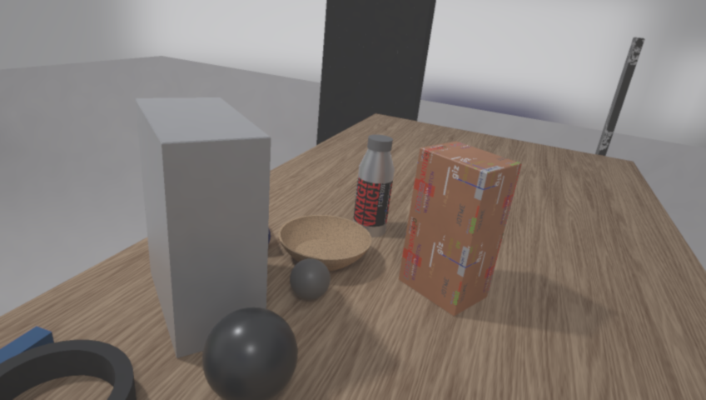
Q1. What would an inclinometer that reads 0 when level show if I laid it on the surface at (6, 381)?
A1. around 90°

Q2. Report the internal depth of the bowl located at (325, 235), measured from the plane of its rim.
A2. around 2.3 cm

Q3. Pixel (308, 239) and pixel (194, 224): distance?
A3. around 23.1 cm

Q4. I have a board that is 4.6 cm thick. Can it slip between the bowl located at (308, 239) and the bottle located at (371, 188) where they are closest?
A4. no

